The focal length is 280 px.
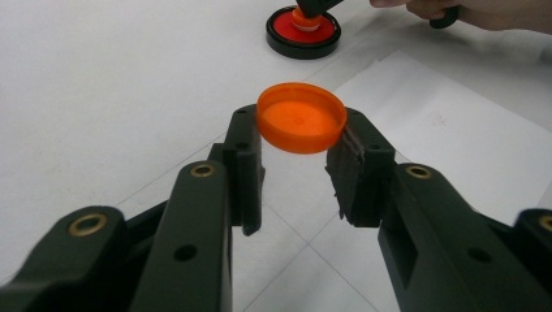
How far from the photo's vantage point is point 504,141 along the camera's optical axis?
207 millimetres

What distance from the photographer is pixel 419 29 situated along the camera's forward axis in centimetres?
28.9

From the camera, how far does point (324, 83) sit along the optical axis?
0.768 ft

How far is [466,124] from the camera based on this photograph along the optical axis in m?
0.21

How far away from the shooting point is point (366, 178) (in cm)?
8.7

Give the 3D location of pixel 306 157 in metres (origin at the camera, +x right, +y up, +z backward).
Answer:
(0.020, -0.001, -0.191)

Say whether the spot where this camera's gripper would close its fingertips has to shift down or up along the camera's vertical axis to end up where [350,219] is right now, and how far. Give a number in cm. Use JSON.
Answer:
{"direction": "down", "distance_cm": 2.6}

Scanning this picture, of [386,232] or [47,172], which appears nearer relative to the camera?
[386,232]

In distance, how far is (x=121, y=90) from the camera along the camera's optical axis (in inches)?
8.61

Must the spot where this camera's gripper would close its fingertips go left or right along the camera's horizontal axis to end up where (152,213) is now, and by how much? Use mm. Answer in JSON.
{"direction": "left", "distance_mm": 38}

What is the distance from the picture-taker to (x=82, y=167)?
178 mm

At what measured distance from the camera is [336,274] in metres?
0.15

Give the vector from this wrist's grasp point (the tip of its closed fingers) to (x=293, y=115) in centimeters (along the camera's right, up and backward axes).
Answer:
(0.2, 1.2, -0.4)

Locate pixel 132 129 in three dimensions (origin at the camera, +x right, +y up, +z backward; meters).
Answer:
(-0.101, 0.019, -0.197)

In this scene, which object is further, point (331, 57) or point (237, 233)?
point (331, 57)

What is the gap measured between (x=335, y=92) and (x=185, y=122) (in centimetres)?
11.9

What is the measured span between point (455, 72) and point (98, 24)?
33.4 centimetres

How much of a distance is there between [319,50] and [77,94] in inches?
7.74

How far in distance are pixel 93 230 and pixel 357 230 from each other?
13.7 cm

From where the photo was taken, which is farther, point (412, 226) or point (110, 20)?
point (110, 20)

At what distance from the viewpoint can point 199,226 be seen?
0.06m

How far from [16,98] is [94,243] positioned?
8.93 inches

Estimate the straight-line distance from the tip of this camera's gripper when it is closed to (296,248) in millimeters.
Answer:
74

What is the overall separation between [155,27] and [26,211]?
7.49 inches

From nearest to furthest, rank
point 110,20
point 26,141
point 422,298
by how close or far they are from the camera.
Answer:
point 422,298, point 26,141, point 110,20

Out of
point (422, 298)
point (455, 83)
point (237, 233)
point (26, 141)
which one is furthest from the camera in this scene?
point (455, 83)

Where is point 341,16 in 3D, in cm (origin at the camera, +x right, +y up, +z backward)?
(6.9, 14.7, -29.6)
